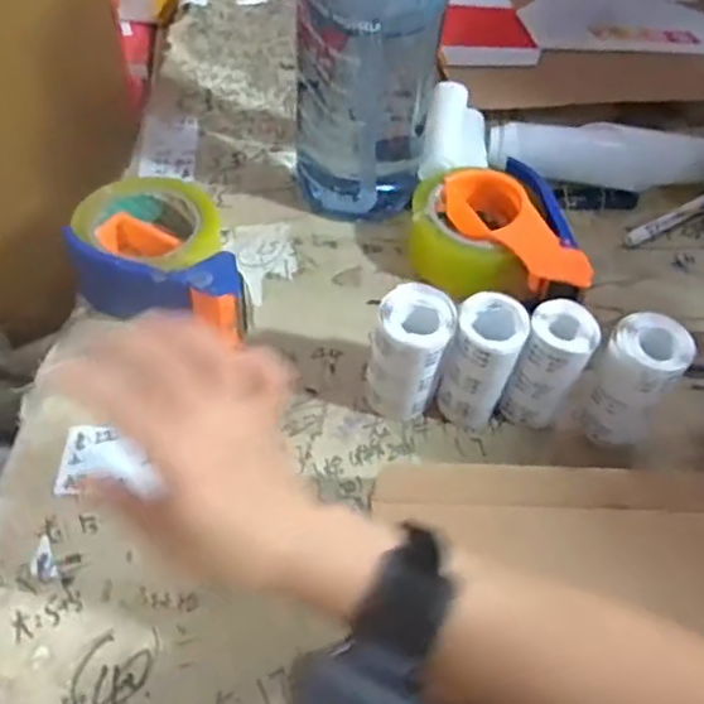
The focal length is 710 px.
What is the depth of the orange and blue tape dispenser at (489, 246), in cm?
56.8
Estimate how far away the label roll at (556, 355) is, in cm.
47.0
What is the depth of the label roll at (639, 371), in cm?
46.6
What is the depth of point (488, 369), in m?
0.453
